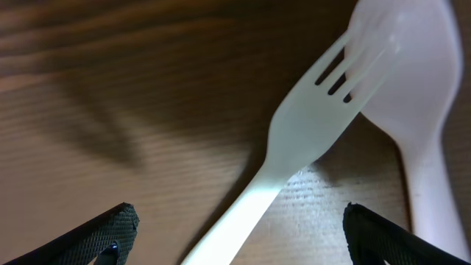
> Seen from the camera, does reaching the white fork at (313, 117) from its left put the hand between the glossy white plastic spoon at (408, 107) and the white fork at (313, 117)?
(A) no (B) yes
(A)
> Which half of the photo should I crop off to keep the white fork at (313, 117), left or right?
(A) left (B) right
(A)
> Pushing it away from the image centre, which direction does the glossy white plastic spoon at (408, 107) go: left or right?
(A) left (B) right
(B)
